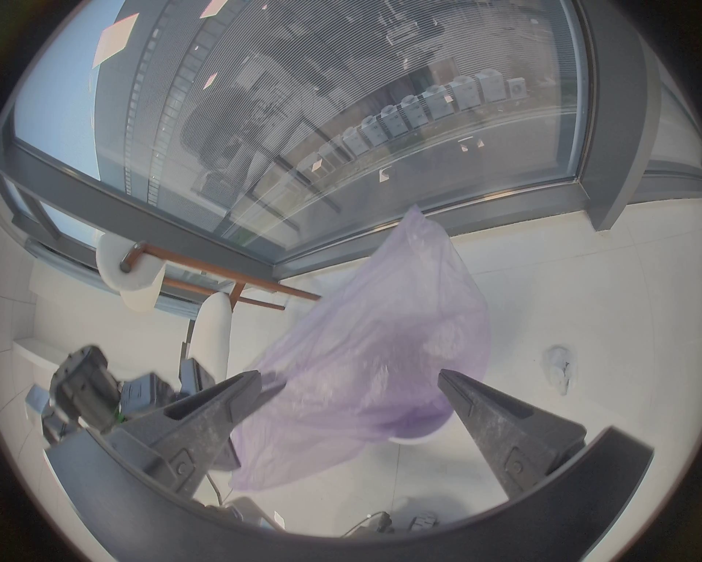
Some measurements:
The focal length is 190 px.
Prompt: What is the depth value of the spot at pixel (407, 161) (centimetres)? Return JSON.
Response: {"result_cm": 42.2}

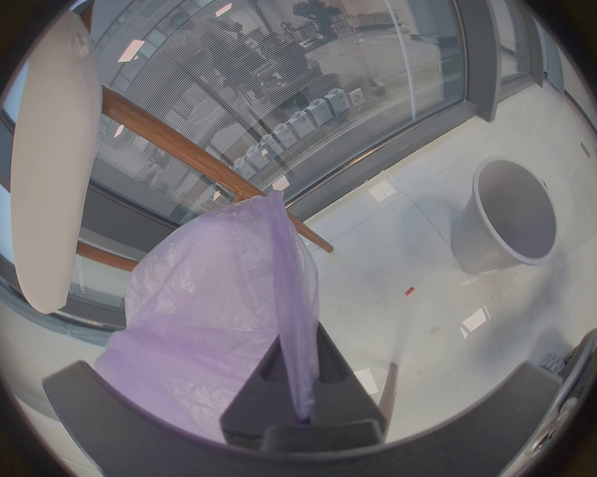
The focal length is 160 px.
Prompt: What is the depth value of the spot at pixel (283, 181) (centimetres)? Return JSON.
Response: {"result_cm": 56.0}

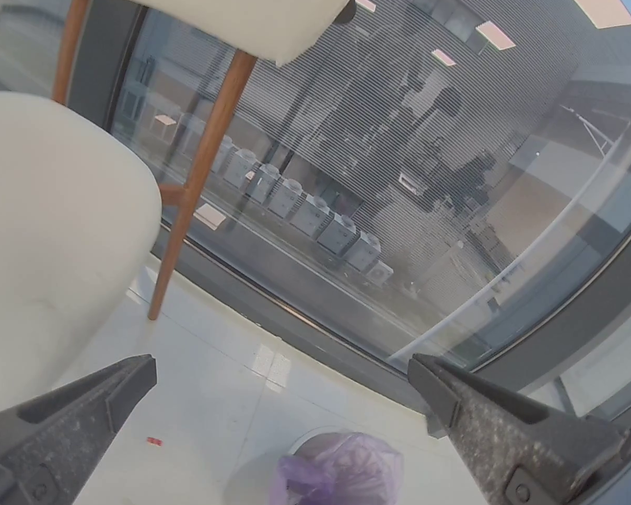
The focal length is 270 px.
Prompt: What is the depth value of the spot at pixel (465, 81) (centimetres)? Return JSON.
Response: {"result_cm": 49.6}

